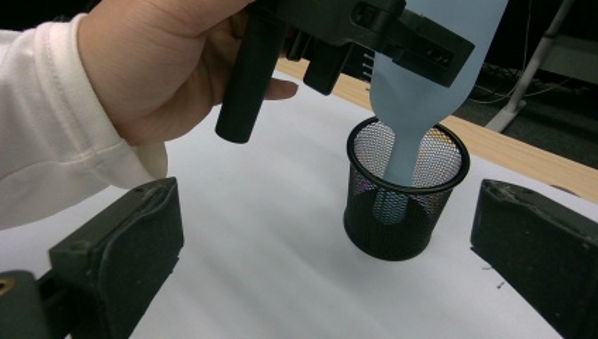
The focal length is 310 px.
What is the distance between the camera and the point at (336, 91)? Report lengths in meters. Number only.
0.518
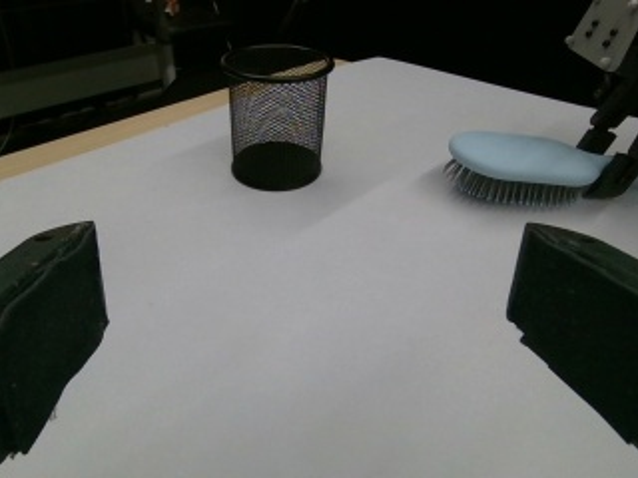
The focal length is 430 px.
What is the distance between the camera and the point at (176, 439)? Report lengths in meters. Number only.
0.198
